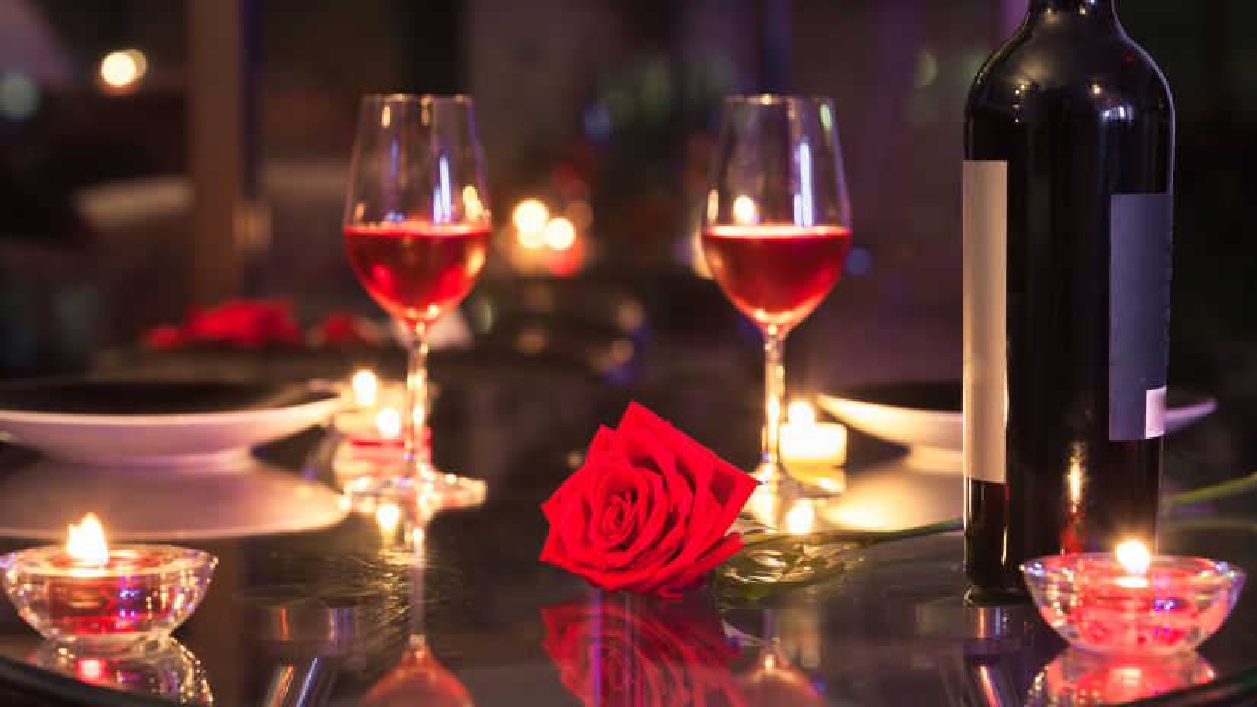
How long is the glass candle holder at (1132, 601), measured along its longest visible side?
Somewhere around 0.08 meters.
The bottle label at (986, 316) length?
Estimated 0.14 meters.
If you measured straight from the bottle label at (986, 316) to the glass candle holder at (1132, 601) with a ruler, what would you get?
I get 0.15 meters.
What is the direct line distance between the dark plate at (953, 396) and the wine glass at (776, 243)?
0.19 meters
how long is the thing, the wine glass at (776, 243)
0.22 meters end to end.
